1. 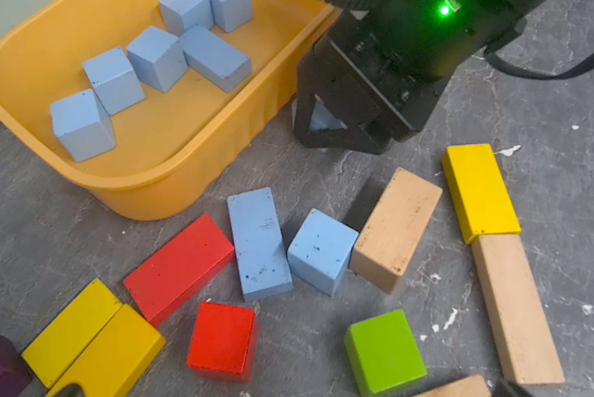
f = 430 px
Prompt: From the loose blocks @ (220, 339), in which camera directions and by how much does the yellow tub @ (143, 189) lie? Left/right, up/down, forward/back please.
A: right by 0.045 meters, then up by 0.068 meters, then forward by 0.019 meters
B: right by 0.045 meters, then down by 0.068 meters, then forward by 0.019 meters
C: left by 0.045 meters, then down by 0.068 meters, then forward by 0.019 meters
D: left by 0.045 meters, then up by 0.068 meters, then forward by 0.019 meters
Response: D

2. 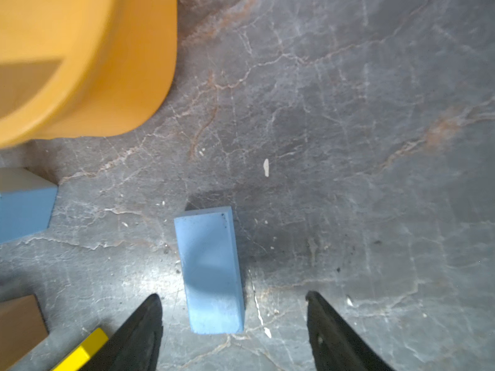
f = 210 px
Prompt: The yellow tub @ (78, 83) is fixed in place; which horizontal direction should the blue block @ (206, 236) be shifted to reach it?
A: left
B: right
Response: A

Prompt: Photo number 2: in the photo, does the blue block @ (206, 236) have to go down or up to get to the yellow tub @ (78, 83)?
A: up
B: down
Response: A

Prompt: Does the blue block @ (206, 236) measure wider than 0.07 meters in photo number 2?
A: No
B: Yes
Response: A

